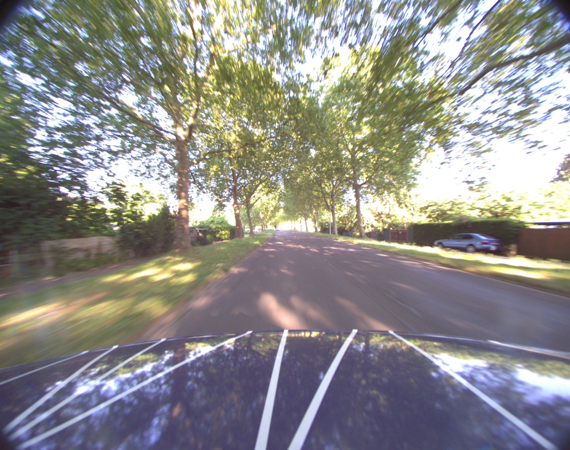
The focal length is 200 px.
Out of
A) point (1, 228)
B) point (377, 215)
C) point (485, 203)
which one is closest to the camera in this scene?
point (1, 228)

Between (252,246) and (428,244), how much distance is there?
17.4 meters

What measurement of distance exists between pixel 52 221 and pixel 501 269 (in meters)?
21.6

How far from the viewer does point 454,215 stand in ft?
60.7

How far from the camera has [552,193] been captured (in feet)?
103

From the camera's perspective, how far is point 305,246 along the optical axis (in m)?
16.7

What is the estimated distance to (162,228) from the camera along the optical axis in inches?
677

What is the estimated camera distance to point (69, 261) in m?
10.6

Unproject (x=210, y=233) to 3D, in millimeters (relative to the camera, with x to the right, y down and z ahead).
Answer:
(-11009, 1200, 30391)

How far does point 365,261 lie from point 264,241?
46.7 feet

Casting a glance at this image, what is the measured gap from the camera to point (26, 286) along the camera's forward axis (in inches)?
326

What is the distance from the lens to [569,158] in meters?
36.6

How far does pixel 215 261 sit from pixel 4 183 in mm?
12001

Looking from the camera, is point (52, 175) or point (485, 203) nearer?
point (52, 175)

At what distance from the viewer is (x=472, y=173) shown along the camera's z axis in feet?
34.7

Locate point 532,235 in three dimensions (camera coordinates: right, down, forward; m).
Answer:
(14.43, 0.65, 11.73)

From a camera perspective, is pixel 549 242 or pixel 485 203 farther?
pixel 485 203

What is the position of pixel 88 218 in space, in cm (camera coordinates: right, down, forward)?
(-1235, -41, 1296)

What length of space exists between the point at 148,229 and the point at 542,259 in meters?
24.2

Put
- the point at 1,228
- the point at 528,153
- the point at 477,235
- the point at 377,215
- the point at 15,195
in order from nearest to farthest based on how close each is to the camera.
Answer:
the point at 528,153 < the point at 1,228 < the point at 15,195 < the point at 477,235 < the point at 377,215

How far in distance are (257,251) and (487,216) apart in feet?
68.0

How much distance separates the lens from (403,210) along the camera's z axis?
96.9 feet

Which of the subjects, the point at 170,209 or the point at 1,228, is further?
the point at 170,209
